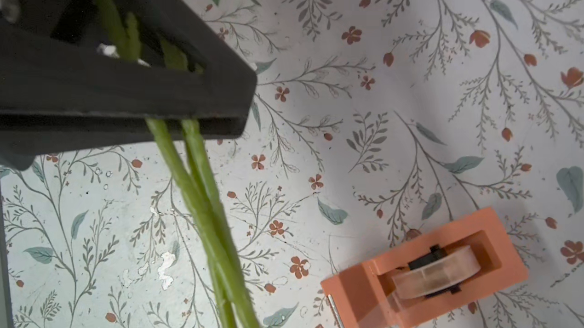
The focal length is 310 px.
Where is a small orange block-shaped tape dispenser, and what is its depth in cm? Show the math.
Position in the image: (424, 280)
Endpoints: (335, 315), (511, 241)
Span in the image = sqrt((511 - 335)^2 + (315 - 241)^2) = 191 px
Real span: about 11.2 cm
Depth = focal length * real span / span in the image = 310 * 11.2 / 191 = 18.2 cm
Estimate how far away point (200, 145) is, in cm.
10.4
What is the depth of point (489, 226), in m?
0.18
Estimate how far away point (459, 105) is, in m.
0.26
